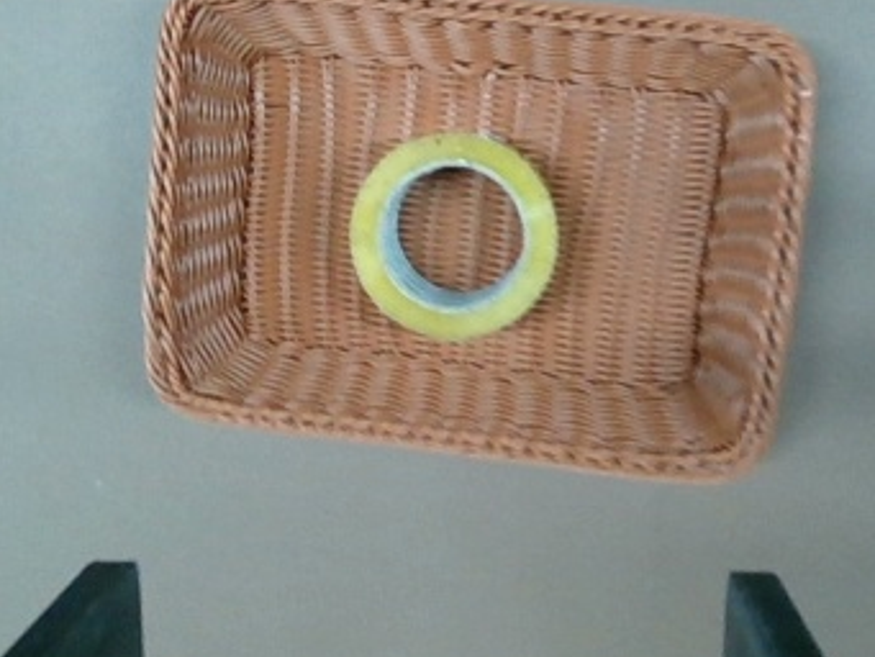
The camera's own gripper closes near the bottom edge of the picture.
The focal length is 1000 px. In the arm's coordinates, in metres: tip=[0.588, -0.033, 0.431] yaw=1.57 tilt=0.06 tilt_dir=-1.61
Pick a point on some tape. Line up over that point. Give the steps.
Tape: at (442, 314)
Going straight down, the gripper lands at: (525, 301)
Offset right in the image: about -0.046 m
Offset up in the image: about -0.007 m
Image right, in the arm's axes = (cos(yaw), sin(yaw)) = (cos(1.57), sin(1.57)) = (0.001, 1.000)
Image up, in the arm's axes = (-sin(yaw), cos(yaw)) = (-1.000, 0.001)
Move = offset right * image right + offset up * image up = -0.046 * (0.001, 1.000) + (-0.007) * (-1.000, 0.001) = (0.007, -0.046) m
Target = tip + move = (0.588, -0.033) + (0.007, -0.046) = (0.595, -0.079) m
Length of the move = sqrt(0.007^2 + (-0.046)^2) = 0.047 m
Lined up before the move (within 0.02 m)? 0.047 >= 0.02, so no
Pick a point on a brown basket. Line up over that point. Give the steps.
Brown basket: at (663, 124)
Going straight down, the gripper lands at: (525, 301)
Offset right in the image: about 0.080 m
Offset up in the image: about 0.097 m
Image right, in the arm's axes = (cos(yaw), sin(yaw)) = (cos(1.57), sin(1.57)) = (0.001, 1.000)
Image up, in the arm's axes = (-sin(yaw), cos(yaw)) = (-1.000, 0.001)
Move = offset right * image right + offset up * image up = 0.080 * (0.001, 1.000) + 0.097 * (-1.000, 0.001) = (-0.097, 0.080) m
Target = tip + move = (0.588, -0.033) + (-0.097, 0.080) = (0.491, 0.047) m
Length of the move = sqrt((-0.097)^2 + 0.080^2) = 0.126 m
Lined up before the move (within 0.02 m)? 0.126 >= 0.02, so no
